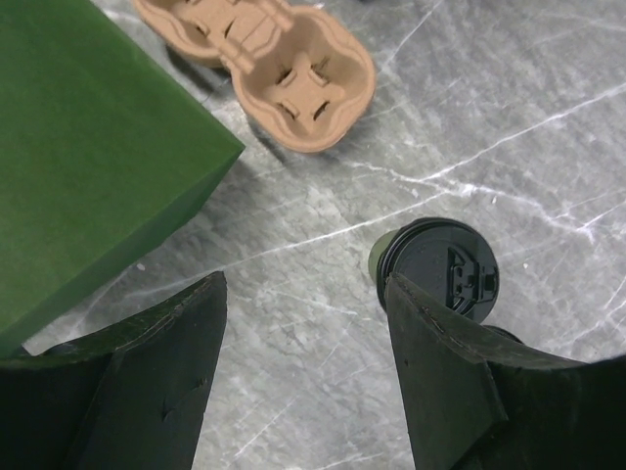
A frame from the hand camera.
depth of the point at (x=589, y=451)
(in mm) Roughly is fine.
42 mm
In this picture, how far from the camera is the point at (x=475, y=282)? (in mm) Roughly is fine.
272 mm
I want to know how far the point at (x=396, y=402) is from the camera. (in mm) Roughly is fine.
396 mm
